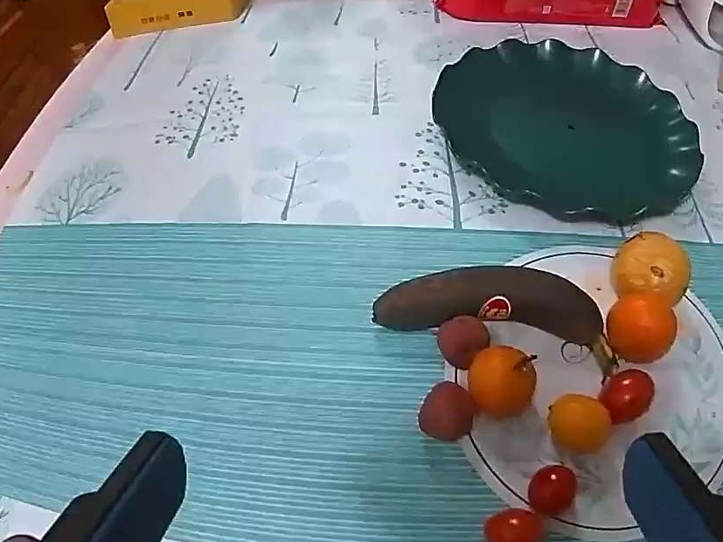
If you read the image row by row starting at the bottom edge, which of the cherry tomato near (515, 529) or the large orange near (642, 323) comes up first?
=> The cherry tomato
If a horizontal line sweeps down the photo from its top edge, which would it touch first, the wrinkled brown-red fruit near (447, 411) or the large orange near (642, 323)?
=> The large orange
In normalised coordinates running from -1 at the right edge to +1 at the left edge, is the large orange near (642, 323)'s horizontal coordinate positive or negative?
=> Negative
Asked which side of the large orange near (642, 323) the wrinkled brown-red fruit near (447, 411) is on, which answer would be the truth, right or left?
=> Left
